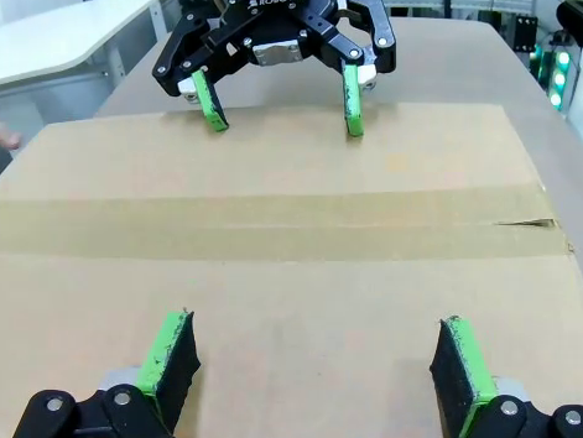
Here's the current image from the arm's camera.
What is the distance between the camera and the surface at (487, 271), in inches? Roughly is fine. 7in.
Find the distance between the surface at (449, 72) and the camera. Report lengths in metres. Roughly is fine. 0.55m.
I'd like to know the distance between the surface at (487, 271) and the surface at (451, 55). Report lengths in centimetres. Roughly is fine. 51cm.
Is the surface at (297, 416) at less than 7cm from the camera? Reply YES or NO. NO.
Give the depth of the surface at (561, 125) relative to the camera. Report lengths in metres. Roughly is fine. 0.45m.
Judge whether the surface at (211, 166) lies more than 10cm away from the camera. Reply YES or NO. YES.
